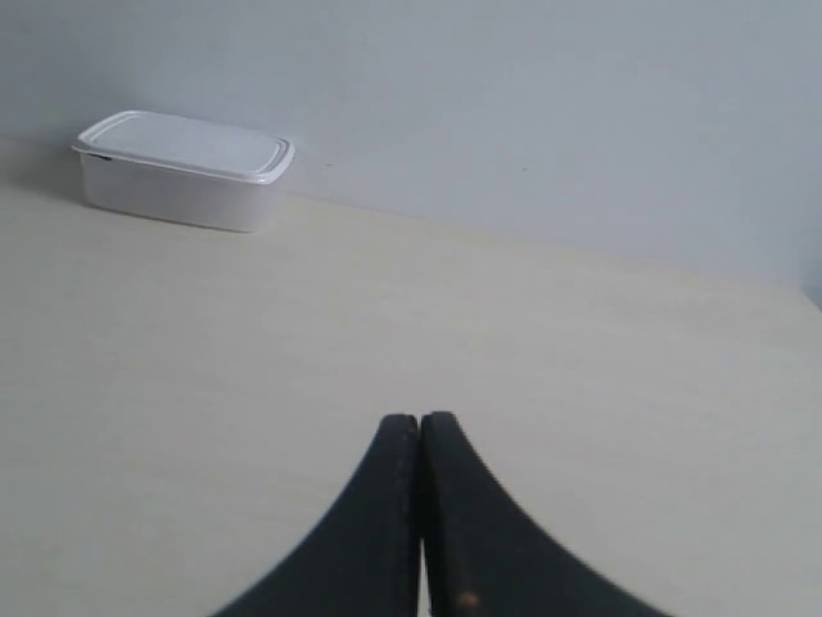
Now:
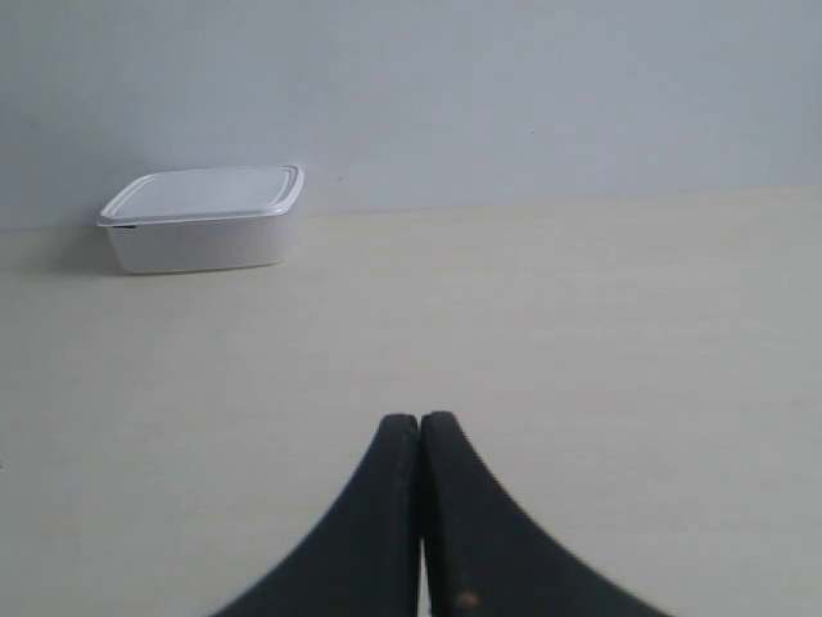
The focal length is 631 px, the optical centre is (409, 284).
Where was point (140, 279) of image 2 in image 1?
[104, 214]
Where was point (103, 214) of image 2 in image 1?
[80, 138]
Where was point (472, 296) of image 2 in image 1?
[434, 308]
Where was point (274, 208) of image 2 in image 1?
[258, 177]
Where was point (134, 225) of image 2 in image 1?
[110, 157]
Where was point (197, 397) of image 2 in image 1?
[141, 347]
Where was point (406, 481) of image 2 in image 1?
on the gripper
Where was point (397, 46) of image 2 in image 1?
[416, 50]
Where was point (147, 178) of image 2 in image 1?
[133, 114]
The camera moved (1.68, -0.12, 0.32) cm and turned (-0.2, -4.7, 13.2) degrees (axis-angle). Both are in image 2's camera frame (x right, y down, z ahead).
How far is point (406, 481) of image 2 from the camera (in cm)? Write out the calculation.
Match in image 1: it moves with the camera, so can't triangulate
Depth by eye: about 9.1 cm
